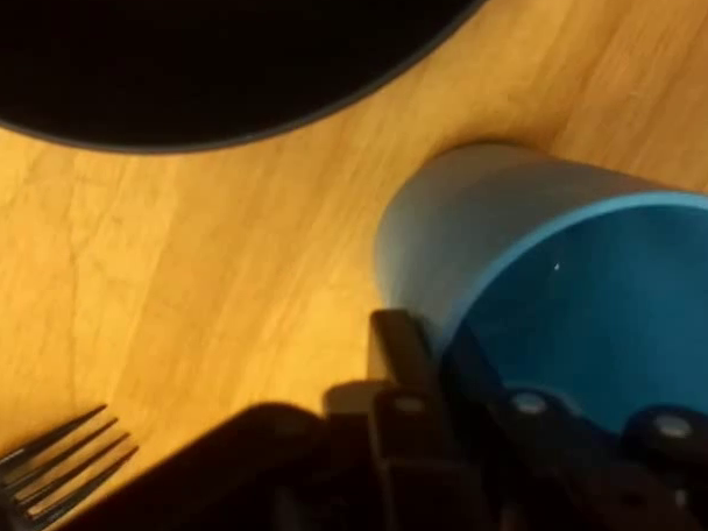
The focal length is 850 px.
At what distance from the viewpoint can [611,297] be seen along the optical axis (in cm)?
22.5

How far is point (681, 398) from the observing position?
0.20m

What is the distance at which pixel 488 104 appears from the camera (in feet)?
0.76

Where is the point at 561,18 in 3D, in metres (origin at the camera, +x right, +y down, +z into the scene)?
(0.051, -0.062, 0.222)

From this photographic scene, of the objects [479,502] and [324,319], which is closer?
[479,502]

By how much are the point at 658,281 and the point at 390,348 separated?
0.289 ft

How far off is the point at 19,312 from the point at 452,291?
154 millimetres

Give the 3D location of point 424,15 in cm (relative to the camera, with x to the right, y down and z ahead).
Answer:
(1.3, -4.8, 16.6)

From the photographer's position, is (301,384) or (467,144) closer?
(467,144)

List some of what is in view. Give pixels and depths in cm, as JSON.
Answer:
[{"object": "black bowl", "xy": [144, 68], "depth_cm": 18.7}]

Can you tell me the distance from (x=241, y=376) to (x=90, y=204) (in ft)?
0.23

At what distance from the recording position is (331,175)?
0.24m

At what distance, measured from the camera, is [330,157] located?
9.28 inches

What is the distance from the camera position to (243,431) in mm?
117

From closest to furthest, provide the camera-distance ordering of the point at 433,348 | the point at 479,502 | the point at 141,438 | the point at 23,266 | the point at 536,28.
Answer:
1. the point at 479,502
2. the point at 433,348
3. the point at 536,28
4. the point at 23,266
5. the point at 141,438

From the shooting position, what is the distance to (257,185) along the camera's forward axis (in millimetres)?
239

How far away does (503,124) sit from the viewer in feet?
0.76

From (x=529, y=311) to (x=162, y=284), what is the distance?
4.16 inches
